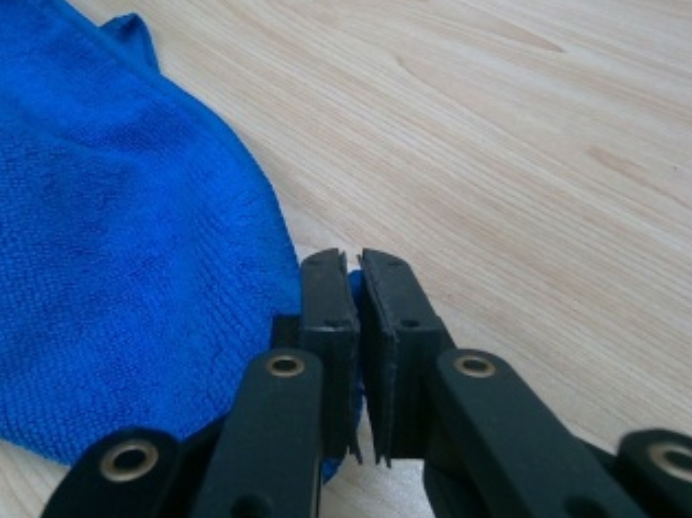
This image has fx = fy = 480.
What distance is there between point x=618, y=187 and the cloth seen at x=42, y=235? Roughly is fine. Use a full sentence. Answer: Taking depth into account, point x=618, y=187 and the cloth seen at x=42, y=235 are 0.19 metres apart.
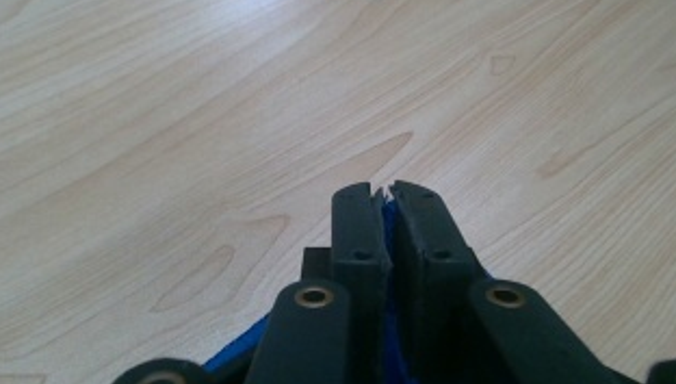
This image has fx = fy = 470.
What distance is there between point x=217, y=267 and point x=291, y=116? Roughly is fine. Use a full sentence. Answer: Taking depth into account, point x=217, y=267 and point x=291, y=116 are 0.08 metres apart.
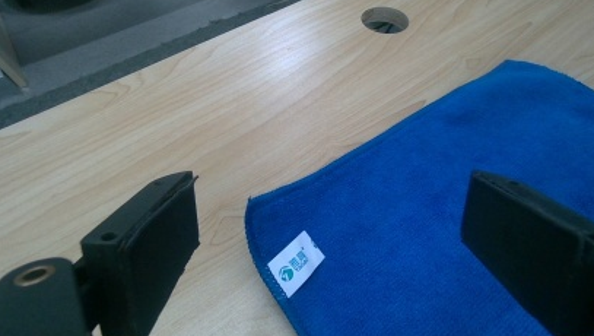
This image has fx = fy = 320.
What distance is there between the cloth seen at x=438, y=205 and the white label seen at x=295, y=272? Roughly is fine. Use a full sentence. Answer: Taking depth into account, the cloth seen at x=438, y=205 and the white label seen at x=295, y=272 are 0.11 metres apart.
